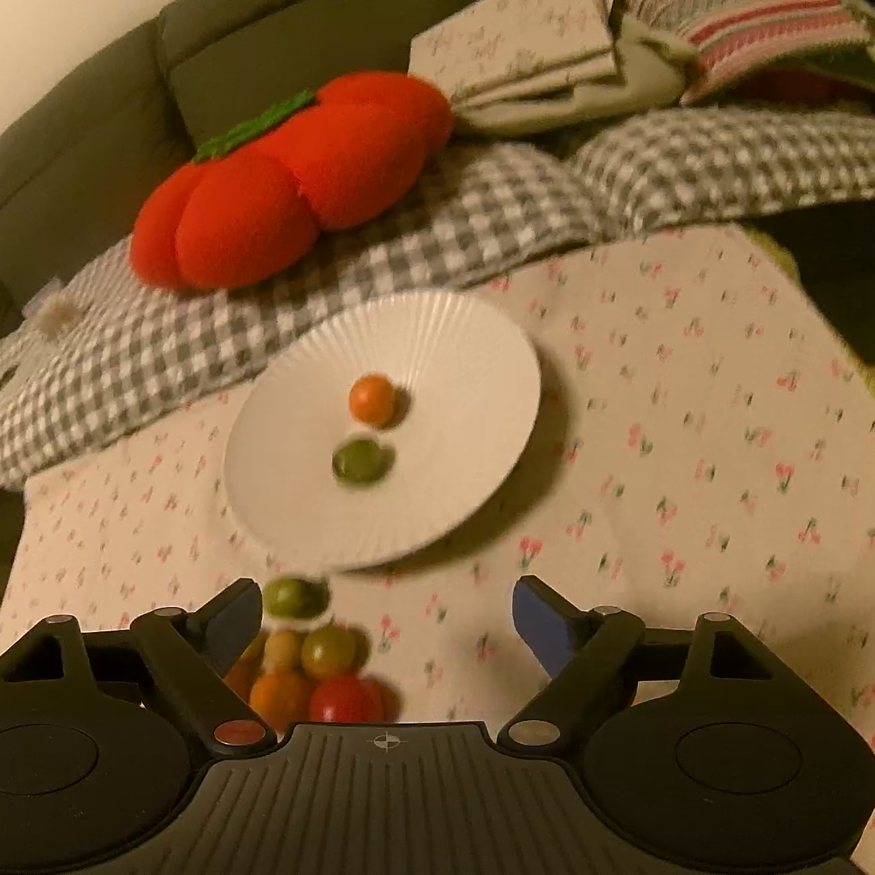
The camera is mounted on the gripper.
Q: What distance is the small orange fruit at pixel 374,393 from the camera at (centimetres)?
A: It's about 33.1 centimetres away.
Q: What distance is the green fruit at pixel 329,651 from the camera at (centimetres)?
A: It's about 24.9 centimetres away.
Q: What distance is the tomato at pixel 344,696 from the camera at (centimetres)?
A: It's about 22.4 centimetres away.
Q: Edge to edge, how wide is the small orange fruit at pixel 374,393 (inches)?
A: It's about 1.2 inches across.
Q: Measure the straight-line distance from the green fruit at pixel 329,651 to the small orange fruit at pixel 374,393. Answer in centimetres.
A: About 16.8 centimetres.
